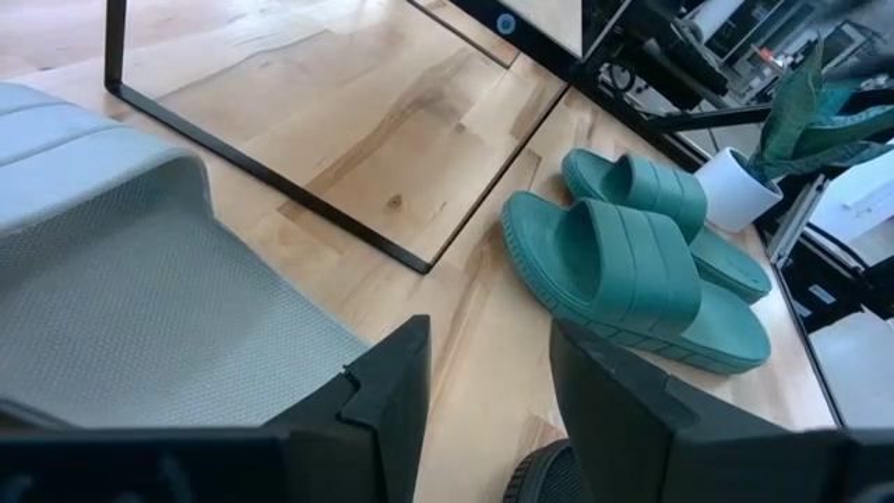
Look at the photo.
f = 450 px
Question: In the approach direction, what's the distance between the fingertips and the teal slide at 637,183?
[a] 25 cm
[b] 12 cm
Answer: [a]

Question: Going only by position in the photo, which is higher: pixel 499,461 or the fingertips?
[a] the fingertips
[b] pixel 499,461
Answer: [a]

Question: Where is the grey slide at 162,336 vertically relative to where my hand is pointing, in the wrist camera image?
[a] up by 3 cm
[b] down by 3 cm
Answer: [b]

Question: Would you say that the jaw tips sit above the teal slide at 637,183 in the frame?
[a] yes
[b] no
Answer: [b]

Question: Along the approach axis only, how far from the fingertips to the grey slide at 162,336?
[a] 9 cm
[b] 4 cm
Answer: [b]

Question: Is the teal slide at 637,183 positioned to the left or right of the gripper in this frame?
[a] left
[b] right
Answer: [b]

